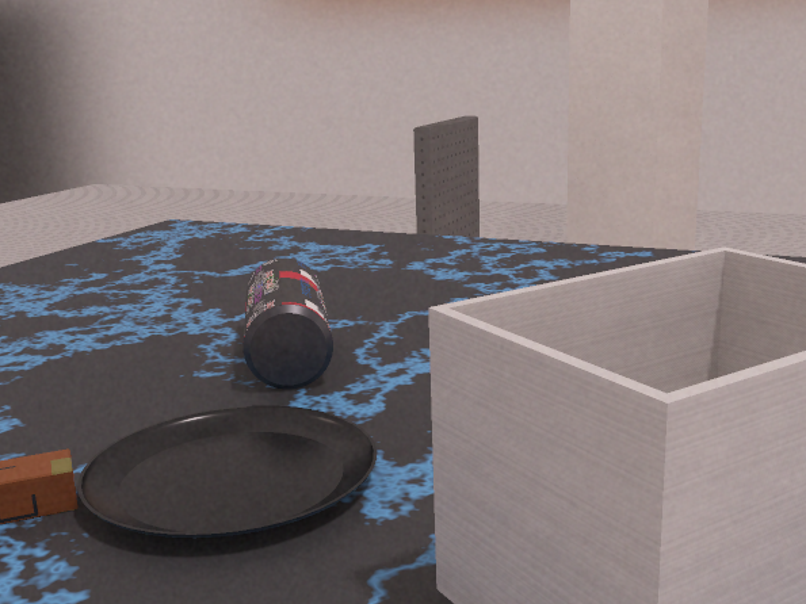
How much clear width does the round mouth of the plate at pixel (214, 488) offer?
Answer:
13.5 cm
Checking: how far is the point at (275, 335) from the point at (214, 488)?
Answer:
13.3 cm
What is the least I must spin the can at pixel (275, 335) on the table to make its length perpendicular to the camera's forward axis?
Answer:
82°
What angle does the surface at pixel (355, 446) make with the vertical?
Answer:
64°
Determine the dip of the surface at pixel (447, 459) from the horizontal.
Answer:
90°
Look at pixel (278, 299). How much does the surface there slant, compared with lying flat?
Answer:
8°
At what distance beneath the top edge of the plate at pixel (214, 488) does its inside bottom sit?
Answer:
0.8 cm
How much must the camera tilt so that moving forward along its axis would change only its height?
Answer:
74°
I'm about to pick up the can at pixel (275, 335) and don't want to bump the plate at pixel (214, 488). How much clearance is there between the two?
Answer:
4.6 cm
